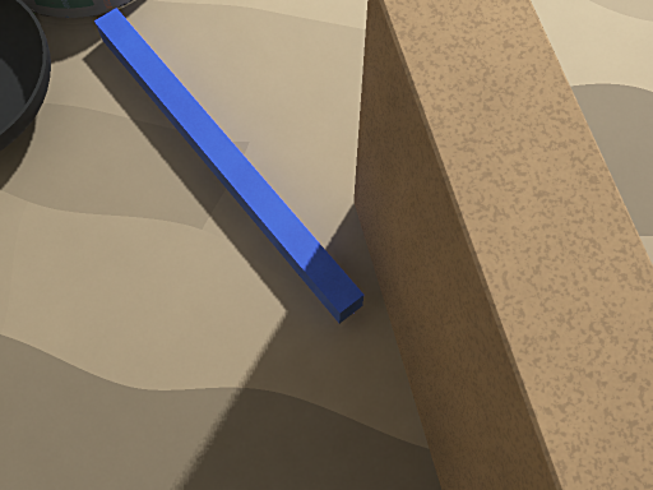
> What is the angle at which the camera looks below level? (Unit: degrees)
about 67°
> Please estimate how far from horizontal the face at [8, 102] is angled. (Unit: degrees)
about 0°
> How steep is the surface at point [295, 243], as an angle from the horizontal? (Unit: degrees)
about 0°
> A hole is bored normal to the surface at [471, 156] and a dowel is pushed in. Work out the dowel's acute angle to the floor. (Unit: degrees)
about 90°
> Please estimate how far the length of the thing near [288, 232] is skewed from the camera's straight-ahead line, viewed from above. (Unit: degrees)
about 38°
